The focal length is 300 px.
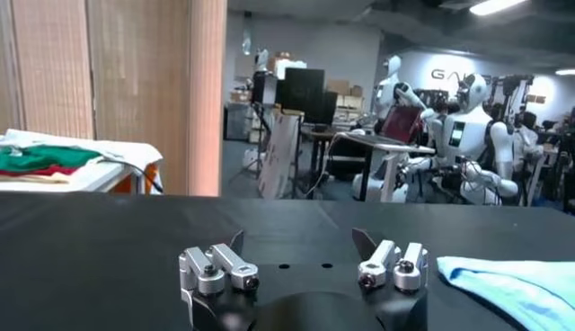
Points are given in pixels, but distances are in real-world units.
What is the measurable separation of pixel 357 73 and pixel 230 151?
3.562 m

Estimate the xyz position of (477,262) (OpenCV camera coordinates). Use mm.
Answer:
(273, 137, 420)

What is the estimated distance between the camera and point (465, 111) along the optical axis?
1.900m

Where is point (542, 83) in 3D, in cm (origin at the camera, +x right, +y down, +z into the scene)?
(524.8, -171.8, 603.0)

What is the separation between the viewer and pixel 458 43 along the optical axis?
6233 mm

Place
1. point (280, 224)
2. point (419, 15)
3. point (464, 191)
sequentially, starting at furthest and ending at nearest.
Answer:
point (419, 15) → point (464, 191) → point (280, 224)

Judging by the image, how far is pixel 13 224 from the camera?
0.441 meters

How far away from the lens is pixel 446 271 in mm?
401

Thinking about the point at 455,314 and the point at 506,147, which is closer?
the point at 455,314

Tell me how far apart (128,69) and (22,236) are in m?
1.431

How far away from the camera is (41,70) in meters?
1.589

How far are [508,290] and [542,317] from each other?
4.3 cm

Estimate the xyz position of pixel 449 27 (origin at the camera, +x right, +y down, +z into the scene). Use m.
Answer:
(3.421, -2.937, 6.184)

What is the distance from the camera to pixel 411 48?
638.5 centimetres

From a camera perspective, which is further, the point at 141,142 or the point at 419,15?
the point at 419,15

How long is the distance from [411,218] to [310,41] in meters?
6.629

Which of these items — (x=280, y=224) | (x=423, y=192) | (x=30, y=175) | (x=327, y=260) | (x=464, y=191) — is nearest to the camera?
(x=327, y=260)

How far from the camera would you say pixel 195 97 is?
171.9cm

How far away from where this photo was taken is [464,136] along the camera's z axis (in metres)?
1.860

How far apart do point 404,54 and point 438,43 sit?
2.369ft

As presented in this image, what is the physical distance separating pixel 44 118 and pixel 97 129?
0.367m

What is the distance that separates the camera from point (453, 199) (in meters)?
2.122

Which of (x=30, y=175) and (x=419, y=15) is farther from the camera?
(x=419, y=15)
